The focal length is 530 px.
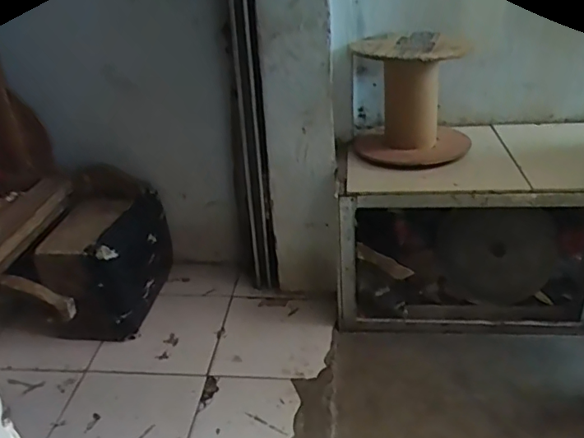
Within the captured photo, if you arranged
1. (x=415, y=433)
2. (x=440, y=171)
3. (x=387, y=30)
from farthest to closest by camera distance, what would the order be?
(x=387, y=30) → (x=440, y=171) → (x=415, y=433)

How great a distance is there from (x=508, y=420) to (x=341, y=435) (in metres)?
0.341

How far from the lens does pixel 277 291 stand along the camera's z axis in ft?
4.822

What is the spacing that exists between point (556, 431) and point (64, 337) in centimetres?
112.0

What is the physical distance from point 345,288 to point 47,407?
0.719 metres

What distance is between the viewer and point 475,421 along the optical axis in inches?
42.55

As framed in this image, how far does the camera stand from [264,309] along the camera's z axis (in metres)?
1.420

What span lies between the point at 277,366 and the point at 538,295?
692mm

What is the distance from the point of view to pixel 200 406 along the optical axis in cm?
114.9

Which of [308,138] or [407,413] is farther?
[308,138]

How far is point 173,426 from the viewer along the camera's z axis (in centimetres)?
110.1

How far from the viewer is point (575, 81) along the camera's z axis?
139.2cm

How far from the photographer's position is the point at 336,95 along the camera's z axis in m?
1.273

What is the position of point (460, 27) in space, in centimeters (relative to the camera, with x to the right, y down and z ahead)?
(43.6, -49.5, 137.4)

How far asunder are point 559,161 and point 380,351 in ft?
2.467

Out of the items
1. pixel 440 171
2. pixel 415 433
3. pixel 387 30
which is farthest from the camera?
pixel 387 30

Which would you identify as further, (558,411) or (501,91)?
(501,91)

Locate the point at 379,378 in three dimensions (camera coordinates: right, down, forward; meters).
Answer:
(0.199, 0.361, 1.204)

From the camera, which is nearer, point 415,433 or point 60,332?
point 415,433

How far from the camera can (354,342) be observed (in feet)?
4.314

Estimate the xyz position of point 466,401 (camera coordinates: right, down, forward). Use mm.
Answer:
(371, 386, 1125)

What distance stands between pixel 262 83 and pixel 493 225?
64.5 centimetres

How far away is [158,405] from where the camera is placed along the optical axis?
3.784 feet
